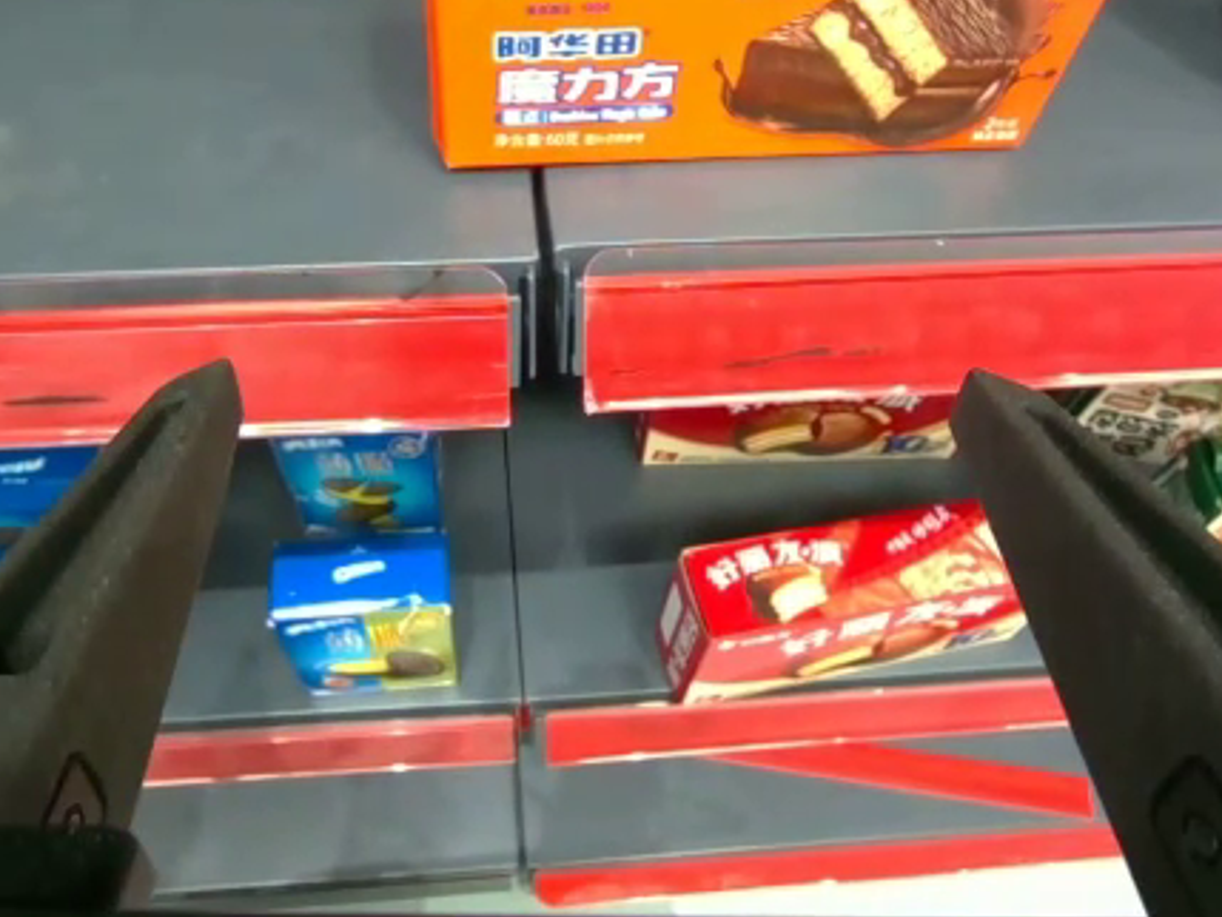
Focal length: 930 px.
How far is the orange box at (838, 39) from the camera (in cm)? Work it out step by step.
Physical size ≈ 17.7 cm
Endpoints: (431, 39), (1080, 39)
Size in the image = 1080 - 431 = 649 px
Depth = focal length * physical size / size in the image = 930 * 17.7 / 649 = 25.4 cm
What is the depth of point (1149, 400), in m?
0.63
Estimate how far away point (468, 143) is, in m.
0.28
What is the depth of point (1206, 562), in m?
0.09
